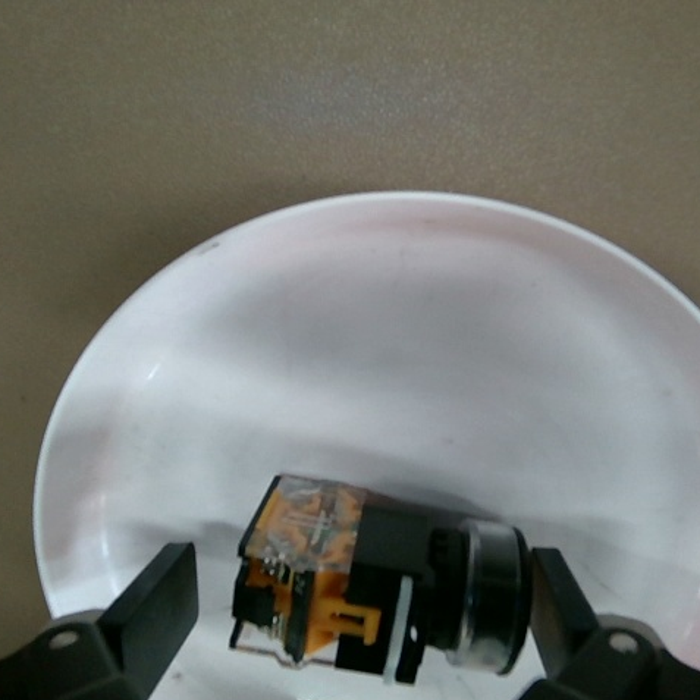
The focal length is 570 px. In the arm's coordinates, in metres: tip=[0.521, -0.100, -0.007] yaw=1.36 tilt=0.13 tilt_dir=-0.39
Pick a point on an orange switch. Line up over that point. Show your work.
Orange switch: pixel (373, 583)
Where the gripper would land: (368, 561)
Gap right in the image: about 0.004 m
Gap up in the image: about 0.019 m, ignoring height (the point only appears below the landing spot because of the viewpoint)
Image right, in the arm's axes = (cos(yaw), sin(yaw)) = (cos(1.36), sin(1.36)) = (0.209, 0.978)
Image up, in the arm's axes = (-sin(yaw), cos(yaw)) = (-0.978, 0.209)
Move = gap right * image right + gap up * image up = 0.004 * (0.209, 0.978) + 0.019 * (-0.978, 0.209) = (-0.018, 0.008) m
Target = tip + move = (0.521, -0.100) + (-0.018, 0.008) = (0.503, -0.092) m
Distance to move = sqrt((-0.018)^2 + 0.008^2) = 0.01970 m
Lined up already (within 0.02 m)? 0.01970 < 0.02, so yes
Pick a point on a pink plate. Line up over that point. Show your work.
Pink plate: pixel (417, 366)
Where the gripper would land: (368, 561)
Gap right in the image: about 0.014 m
Gap up in the image: about 0.059 m
Image right, in the arm's axes = (cos(yaw), sin(yaw)) = (cos(1.36), sin(1.36)) = (0.209, 0.978)
Image up, in the arm's axes = (-sin(yaw), cos(yaw)) = (-0.978, 0.209)
Move = gap right * image right + gap up * image up = 0.014 * (0.209, 0.978) + 0.059 * (-0.978, 0.209) = (-0.055, 0.026) m
Target = tip + move = (0.521, -0.100) + (-0.055, 0.026) = (0.466, -0.074) m
Distance to move = sqrt((-0.055)^2 + 0.026^2) = 0.061 m
Lined up already (within 0.02 m)? 0.061 >= 0.02, so no
